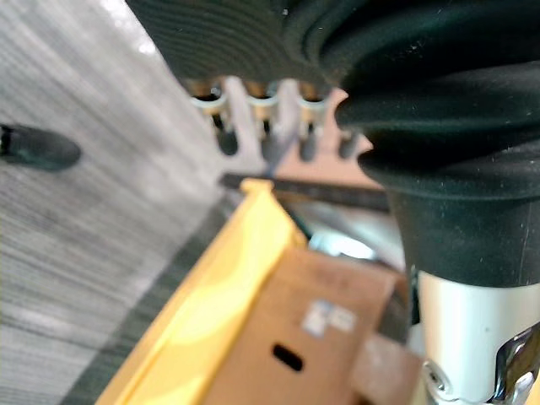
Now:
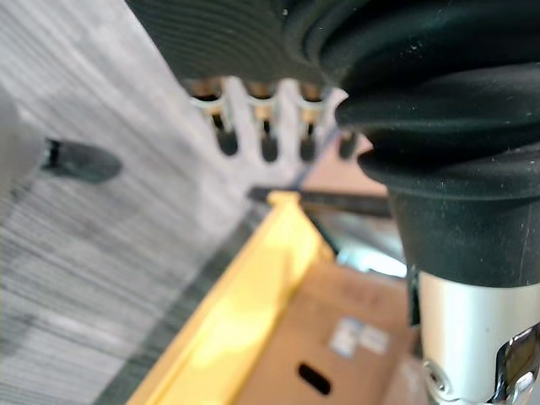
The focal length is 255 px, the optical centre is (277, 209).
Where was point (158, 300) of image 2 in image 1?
[128, 290]
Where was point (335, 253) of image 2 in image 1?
[307, 239]
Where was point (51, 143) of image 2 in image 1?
[2, 128]
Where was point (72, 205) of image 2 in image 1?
[29, 195]
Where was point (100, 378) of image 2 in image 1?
[73, 369]
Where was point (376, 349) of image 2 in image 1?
[344, 328]
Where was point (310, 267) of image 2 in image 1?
[284, 254]
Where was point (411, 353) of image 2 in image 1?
[375, 330]
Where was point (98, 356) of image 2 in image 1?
[69, 348]
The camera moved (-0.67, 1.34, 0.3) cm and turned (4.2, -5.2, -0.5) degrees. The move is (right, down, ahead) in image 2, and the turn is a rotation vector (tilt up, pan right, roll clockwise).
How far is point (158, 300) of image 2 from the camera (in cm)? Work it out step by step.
In image 1: (128, 290)
Lens distortion: small
Without the rotation = (128, 290) rotated by (-4.2, 5.2, 0.5) degrees = (154, 305)
Parallax in y = 305 − 300 = 5 px, too small to triangulate
Depth by eye ≈ 57.9 cm
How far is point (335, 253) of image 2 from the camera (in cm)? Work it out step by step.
In image 1: (307, 239)
Lens distortion: small
Without the rotation = (307, 239) rotated by (-4.2, 5.2, 0.5) degrees = (331, 259)
Parallax in y = 259 − 253 = 6 px, too small to triangulate
Depth by eye ≈ 60.3 cm
